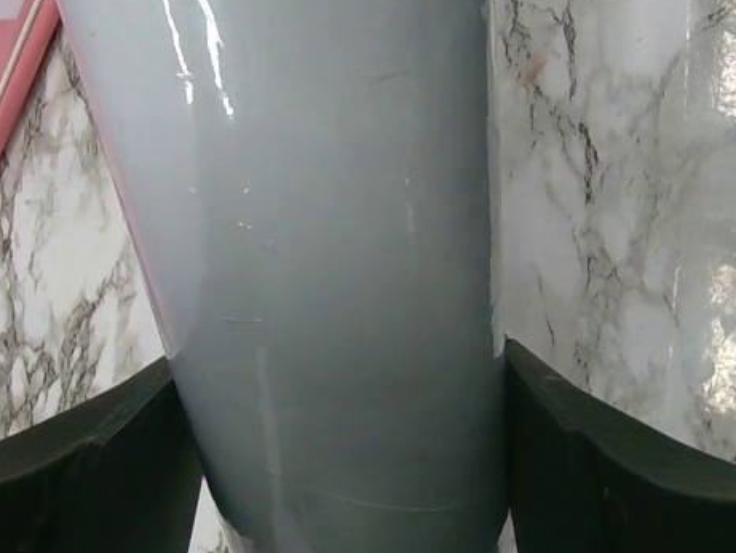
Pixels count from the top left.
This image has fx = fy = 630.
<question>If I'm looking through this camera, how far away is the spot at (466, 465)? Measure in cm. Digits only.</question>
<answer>10.3</answer>
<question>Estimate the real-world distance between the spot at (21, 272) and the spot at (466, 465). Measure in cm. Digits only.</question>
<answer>29.0</answer>
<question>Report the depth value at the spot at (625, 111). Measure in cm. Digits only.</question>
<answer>23.0</answer>
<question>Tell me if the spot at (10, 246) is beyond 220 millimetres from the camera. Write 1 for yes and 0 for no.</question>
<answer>1</answer>
